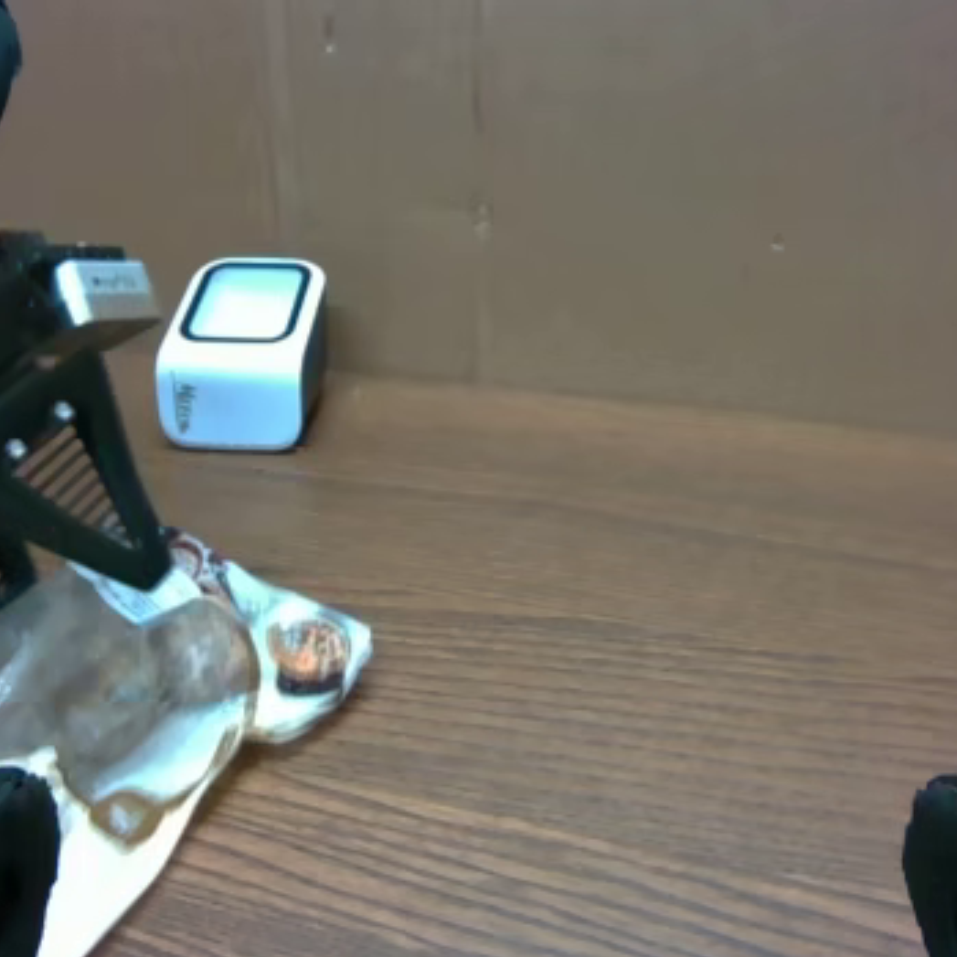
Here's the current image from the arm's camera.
How far are the tips of the gripper jaws from the packet?
approx. 10.3 inches
